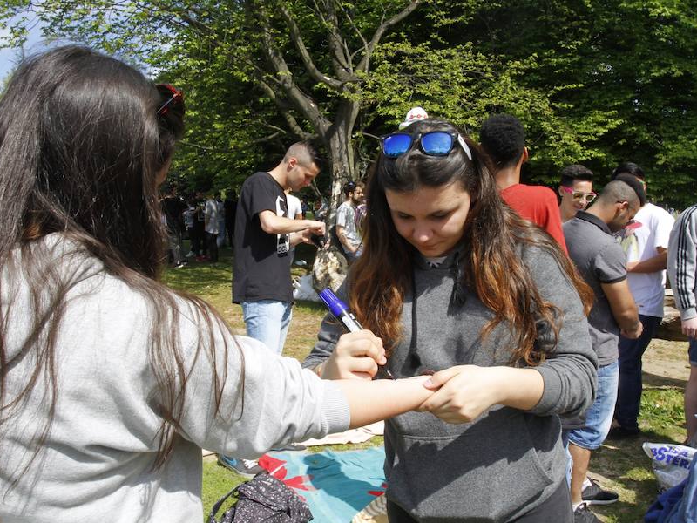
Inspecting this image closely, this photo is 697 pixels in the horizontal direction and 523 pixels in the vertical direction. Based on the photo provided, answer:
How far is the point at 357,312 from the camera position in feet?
5.70

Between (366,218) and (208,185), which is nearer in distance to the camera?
(366,218)

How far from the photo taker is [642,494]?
3994 millimetres

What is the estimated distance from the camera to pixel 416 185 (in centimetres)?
160

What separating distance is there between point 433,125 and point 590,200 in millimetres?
3424

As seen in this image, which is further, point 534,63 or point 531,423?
point 534,63

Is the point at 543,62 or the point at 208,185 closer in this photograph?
the point at 543,62

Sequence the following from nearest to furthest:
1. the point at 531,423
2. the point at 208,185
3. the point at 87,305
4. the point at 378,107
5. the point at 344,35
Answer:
the point at 87,305, the point at 531,423, the point at 378,107, the point at 344,35, the point at 208,185

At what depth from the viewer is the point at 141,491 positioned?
1088 millimetres

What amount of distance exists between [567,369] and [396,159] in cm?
72

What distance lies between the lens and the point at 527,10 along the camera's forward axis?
14448 millimetres

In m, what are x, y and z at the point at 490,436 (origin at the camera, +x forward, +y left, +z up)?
(1.56, -0.38, -0.46)

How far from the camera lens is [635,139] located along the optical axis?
13.7 metres

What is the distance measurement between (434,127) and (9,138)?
1.05 m

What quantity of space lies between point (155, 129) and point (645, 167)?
14.7m

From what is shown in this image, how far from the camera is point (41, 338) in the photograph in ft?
3.13

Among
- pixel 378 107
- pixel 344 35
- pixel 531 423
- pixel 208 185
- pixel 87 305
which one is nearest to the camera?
pixel 87 305

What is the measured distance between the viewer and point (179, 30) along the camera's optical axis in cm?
1244

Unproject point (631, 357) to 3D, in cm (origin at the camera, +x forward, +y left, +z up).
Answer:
(463, -223, -76)

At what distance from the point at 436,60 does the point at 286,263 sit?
885 centimetres

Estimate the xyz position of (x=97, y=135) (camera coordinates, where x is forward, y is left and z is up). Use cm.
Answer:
(102, 44, 22)

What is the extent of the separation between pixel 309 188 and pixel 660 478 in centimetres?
1397

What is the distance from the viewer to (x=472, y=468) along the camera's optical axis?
5.08 feet
